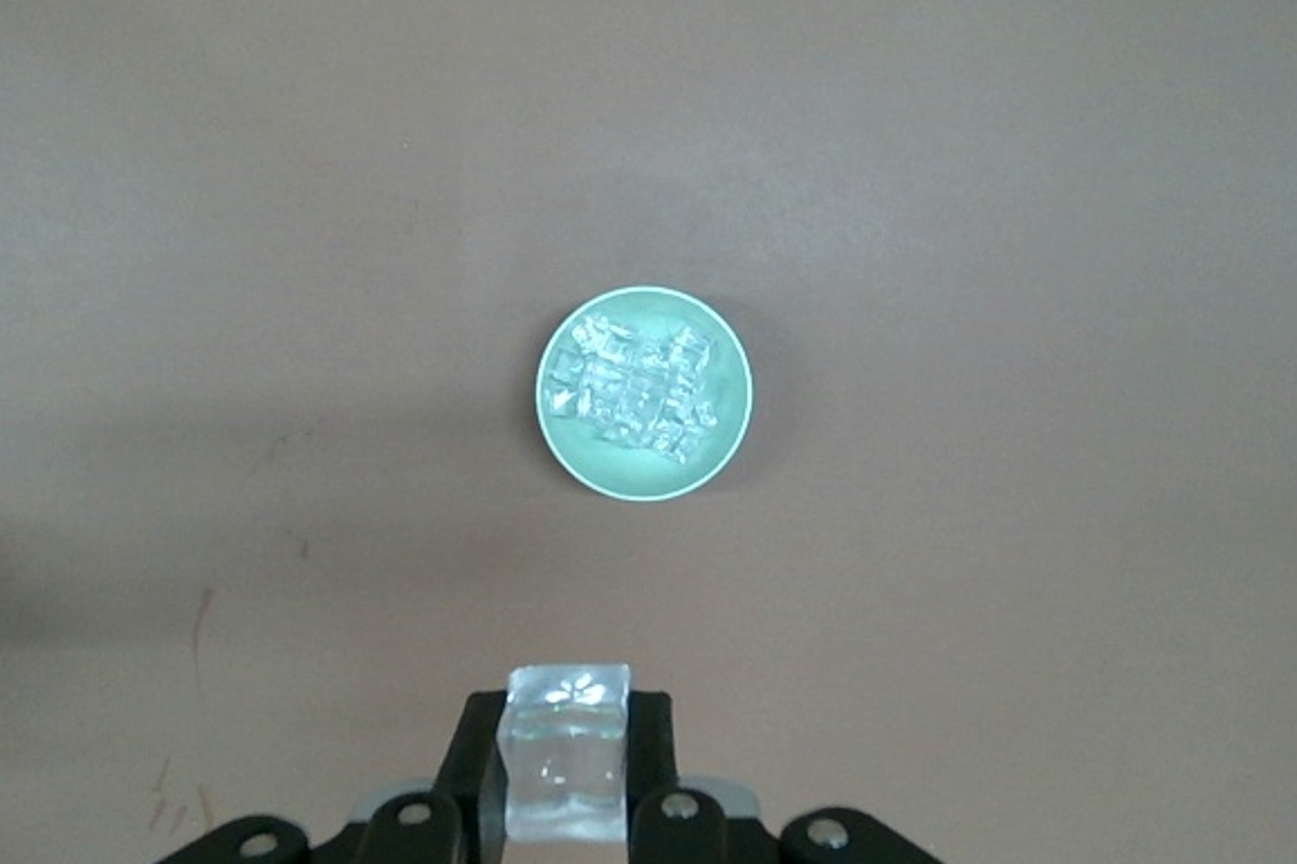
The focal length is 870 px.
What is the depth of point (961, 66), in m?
0.565
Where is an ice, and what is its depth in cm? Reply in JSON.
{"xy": [566, 712], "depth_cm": 14.0}
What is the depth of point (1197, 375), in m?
0.599
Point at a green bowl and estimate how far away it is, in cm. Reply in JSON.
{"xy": [627, 474], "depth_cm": 57.4}
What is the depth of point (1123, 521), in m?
0.614
